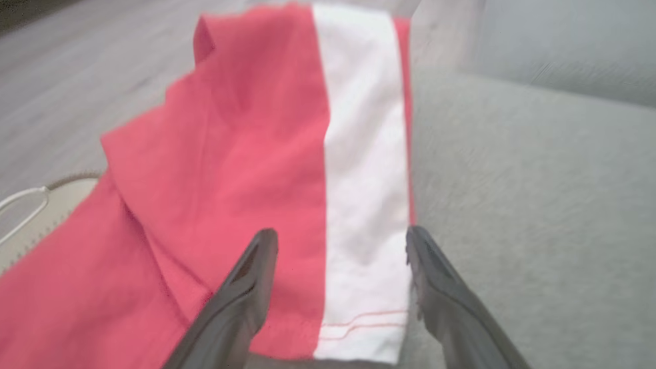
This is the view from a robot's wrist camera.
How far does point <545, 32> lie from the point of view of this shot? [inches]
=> 15.9 inches
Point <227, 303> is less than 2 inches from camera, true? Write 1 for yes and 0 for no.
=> 0
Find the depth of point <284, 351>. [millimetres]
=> 104 millimetres
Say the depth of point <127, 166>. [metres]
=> 0.154 metres
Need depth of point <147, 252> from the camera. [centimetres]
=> 13.4 centimetres
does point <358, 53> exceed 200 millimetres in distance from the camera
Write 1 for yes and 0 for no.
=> 0
